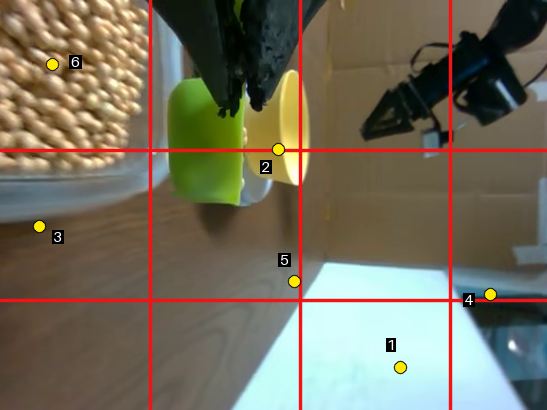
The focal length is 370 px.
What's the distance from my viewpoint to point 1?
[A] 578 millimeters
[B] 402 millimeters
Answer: [A] 578 millimeters
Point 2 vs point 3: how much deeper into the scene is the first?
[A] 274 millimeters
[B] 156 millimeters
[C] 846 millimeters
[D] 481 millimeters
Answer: [B] 156 millimeters
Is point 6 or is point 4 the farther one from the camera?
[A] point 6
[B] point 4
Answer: [B] point 4
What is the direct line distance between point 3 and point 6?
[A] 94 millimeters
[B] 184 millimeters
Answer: [A] 94 millimeters
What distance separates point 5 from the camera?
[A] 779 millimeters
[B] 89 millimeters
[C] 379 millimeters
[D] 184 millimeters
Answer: [A] 779 millimeters
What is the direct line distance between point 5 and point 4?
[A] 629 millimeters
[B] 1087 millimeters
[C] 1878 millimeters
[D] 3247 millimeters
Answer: [A] 629 millimeters
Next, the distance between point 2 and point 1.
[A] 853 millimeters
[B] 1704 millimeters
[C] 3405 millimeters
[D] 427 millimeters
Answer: [D] 427 millimeters
